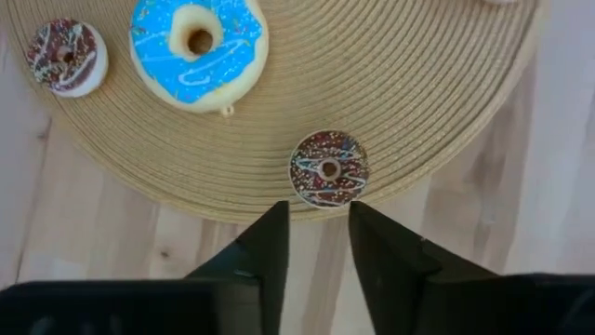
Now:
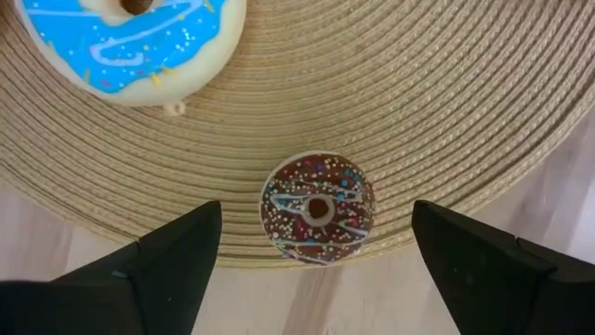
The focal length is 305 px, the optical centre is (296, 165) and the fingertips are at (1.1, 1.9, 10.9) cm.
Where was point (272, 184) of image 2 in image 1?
[296, 153]
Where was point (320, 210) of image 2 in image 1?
[331, 170]
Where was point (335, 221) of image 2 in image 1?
[341, 174]
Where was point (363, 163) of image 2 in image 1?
[358, 137]
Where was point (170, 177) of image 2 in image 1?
[225, 161]
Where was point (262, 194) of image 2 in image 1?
[290, 161]
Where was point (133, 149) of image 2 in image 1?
[199, 144]
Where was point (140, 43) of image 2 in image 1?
[208, 70]
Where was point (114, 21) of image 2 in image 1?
[190, 59]
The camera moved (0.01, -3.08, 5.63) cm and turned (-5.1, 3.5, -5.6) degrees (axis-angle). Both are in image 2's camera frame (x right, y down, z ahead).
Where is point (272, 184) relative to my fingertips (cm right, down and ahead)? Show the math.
Match in image 1: (296, 153)
Lens distortion: small
Corrected for the turn = (296, 153) rotated by (5.1, -3.5, 5.6) degrees = (280, 125)
Shift in y = 125 - 184 = -59 px
Pixels from centre = 125 - 165 = -40 px
Depth = (focal length * move down - pixels from centre * move ahead) / shift = (305 * (-3.08) - (-40) * 5.63) / (-59) = (-939.4 - (-225.2)) / (-59) = -714.2 / (-59) = 12.1 cm
Right of the camera = (x - centre x) * depth / focal length = (272 - 296) * 12.1 / 305 = -1.0 cm
Down from the camera = (y - centre y) * depth / focal length = (184 - 165) * 12.1 / 305 = 0.8 cm
From the fingertips = (right, down, depth) - fingertips = (-1.0, 0.8, 12.1) - (1.1, 1.9, 10.9) = (-2.1, -1.1, 1.2) cm
Between the fingers? maybe
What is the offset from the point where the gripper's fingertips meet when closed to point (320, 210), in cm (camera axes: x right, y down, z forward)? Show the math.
Match in image 1: (331, 170)
Lens distortion: small
Corrected for the turn = (331, 170) rotated by (5.1, -3.5, 5.6) degrees = (313, 145)
Shift in y = 145 - 210 = -65 px
Pixels from centre = 145 - 165 = -20 px
Depth = (focal length * move down - pixels from centre * move ahead) / shift = (305 * (-3.08) - (-20) * 5.63) / (-65) = (-939.4 - (-112.6)) / (-65) = -826.8 / (-65) = 12.7 cm
Right of the camera = (x - centre x) * depth / focal length = (320 - 296) * 12.7 / 305 = 1.0 cm
Down from the camera = (y - centre y) * depth / focal length = (210 - 165) * 12.7 / 305 = 1.9 cm
From the fingertips = (right, down, depth) - fingertips = (1.0, 1.9, 12.7) - (1.1, 1.9, 10.9) = (-0.1, 0.0, 1.8) cm
Between the fingers? no
